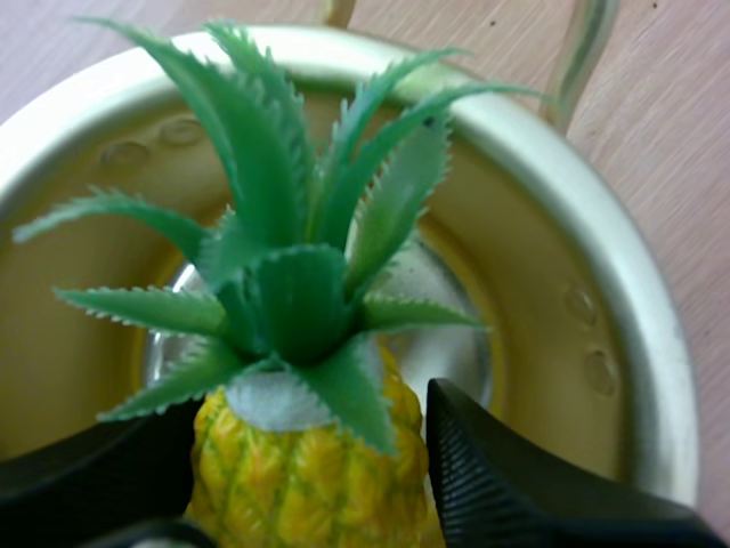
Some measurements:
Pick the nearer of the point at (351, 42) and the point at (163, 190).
That would be the point at (351, 42).
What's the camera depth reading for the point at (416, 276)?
Roughly 15.2 centimetres.
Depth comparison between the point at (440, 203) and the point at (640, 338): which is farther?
My answer is the point at (440, 203).
